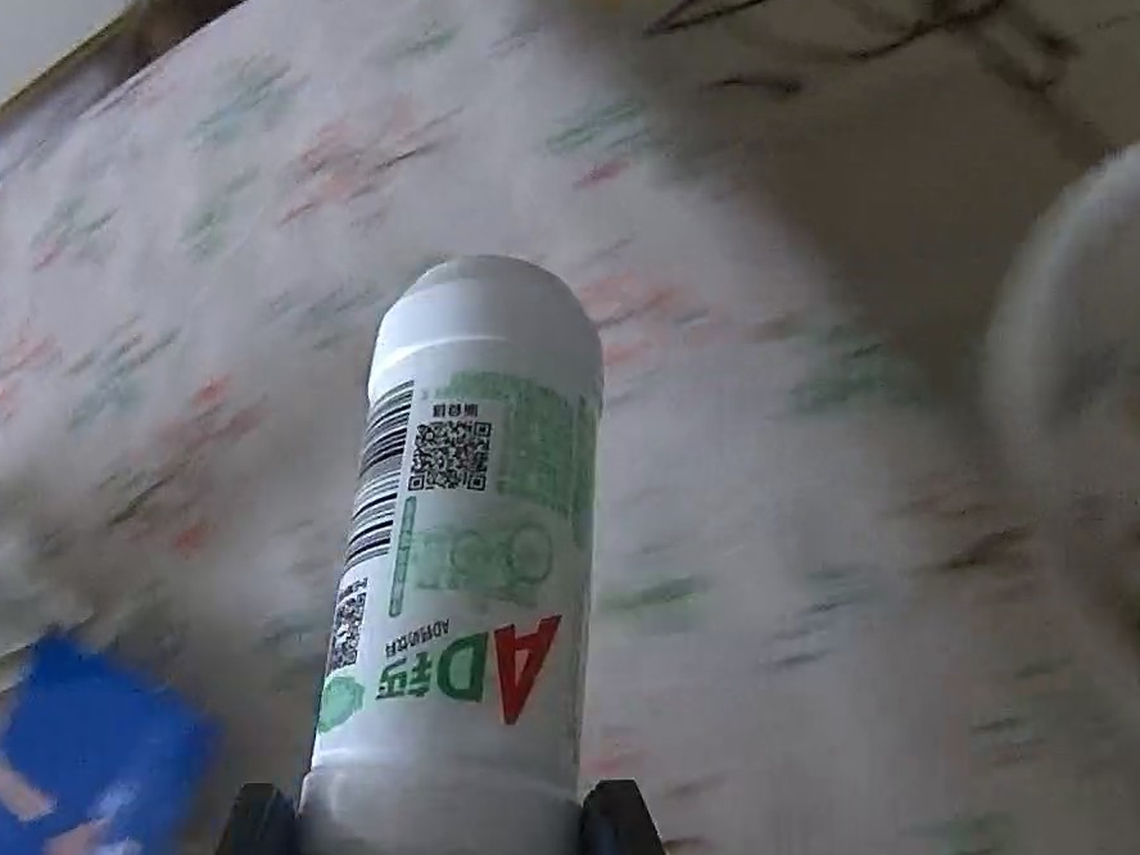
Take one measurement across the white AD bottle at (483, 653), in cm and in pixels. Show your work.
Actual size ≈ 3.3 cm
Endpoints: (329, 643), (585, 661)
Size in pixels = sqrt((585 - 329)^2 + (661 - 643)^2) = 257 px
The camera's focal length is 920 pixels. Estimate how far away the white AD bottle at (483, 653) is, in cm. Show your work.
Distance = focal length * actual size / size in pixels = 920 * 3.3 / 257 = 11.8 cm
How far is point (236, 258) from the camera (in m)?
0.271
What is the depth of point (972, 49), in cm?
52.1
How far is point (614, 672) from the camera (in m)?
0.181
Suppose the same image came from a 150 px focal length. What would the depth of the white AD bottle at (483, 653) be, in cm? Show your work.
Distance = focal length * actual size / size in pixels = 150 * 3.3 / 257 = 1.9 cm
